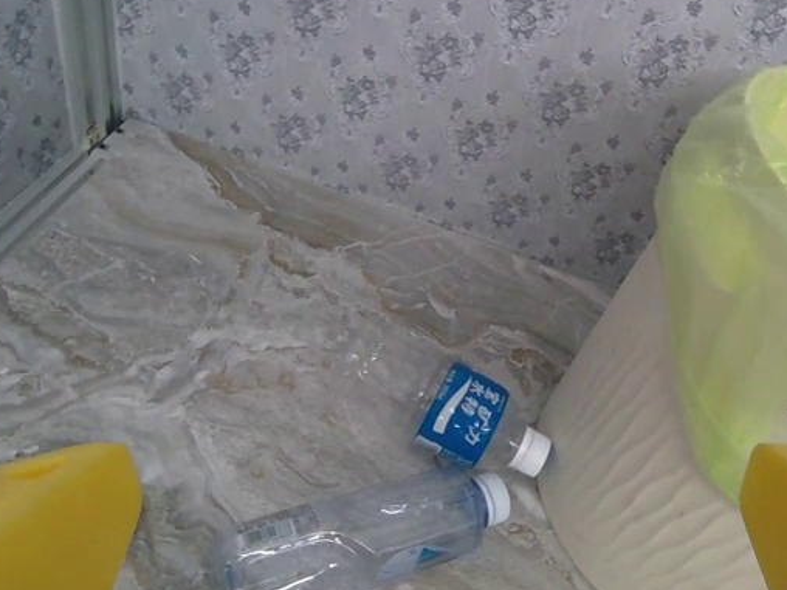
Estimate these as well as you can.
Looking through the wrist camera, the vertical separation between the gripper's forward line and the bottle at [304, 558] is 0.23 meters down.
From the fingertips, the distance to the blue label at [465, 412] comes to 0.33 meters.
The forward offset of the bottle at [304, 558] from the gripper's fingertips along the tool axis is 0.16 meters.
Relative to the gripper, the bottle at [304, 558] is on the left.
